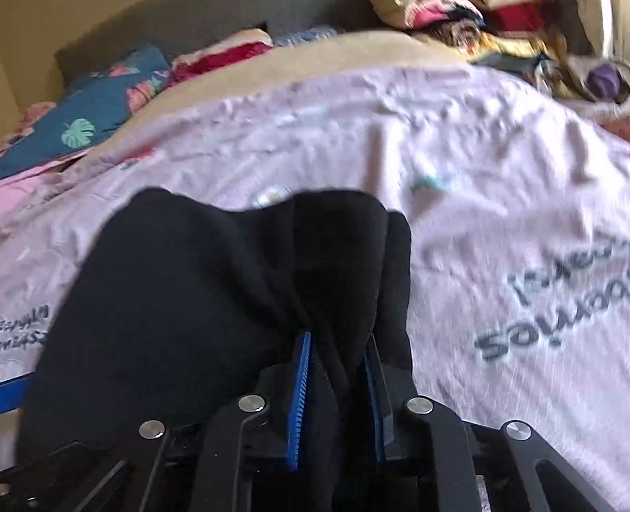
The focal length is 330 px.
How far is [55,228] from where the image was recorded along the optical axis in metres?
0.374

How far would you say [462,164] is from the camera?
10.34 inches

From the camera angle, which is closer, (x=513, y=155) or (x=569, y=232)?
(x=569, y=232)

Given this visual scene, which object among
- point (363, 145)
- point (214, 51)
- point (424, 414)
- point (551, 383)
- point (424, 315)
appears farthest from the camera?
point (214, 51)

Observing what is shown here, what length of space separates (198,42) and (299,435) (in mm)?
1990

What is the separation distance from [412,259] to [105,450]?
0.180 metres

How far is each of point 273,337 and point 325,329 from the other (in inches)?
0.81

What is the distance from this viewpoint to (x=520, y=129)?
0.929 feet

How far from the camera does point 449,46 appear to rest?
1.044 meters

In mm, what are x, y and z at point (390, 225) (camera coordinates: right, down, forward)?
(38, -16, 162)

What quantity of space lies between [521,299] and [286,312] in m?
0.126

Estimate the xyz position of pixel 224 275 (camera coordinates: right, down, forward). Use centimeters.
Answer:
(-4.1, 0.9, 14.5)

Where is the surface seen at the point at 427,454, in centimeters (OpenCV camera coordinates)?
(2.4, 4.4, 5.9)

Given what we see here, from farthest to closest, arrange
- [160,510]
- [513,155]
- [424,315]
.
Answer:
[513,155] > [424,315] > [160,510]

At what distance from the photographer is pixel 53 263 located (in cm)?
30.4

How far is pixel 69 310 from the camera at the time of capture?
13.4cm

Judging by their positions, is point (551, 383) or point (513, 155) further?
point (513, 155)

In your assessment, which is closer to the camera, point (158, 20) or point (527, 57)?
point (527, 57)

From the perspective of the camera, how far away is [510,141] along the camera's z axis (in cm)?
27.2

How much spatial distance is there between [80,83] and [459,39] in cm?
191.2

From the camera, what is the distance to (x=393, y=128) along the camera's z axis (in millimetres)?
336

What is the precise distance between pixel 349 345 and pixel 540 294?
12.3cm

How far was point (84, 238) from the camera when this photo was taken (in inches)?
12.60
